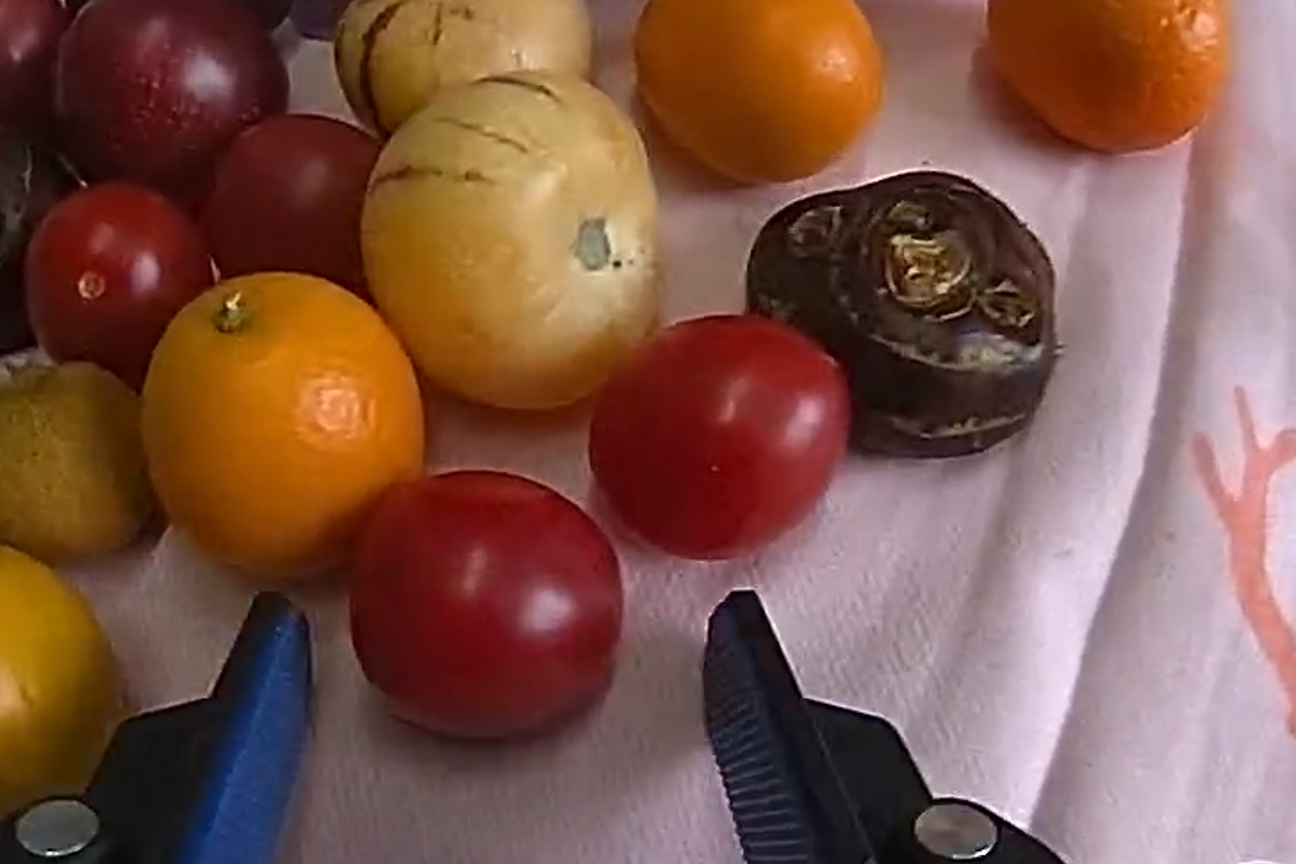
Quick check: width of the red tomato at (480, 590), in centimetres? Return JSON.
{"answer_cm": 2.9}

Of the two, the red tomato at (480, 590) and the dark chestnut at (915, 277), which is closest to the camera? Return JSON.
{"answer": "red tomato"}

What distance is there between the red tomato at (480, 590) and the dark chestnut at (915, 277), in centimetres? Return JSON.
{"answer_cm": 6.8}

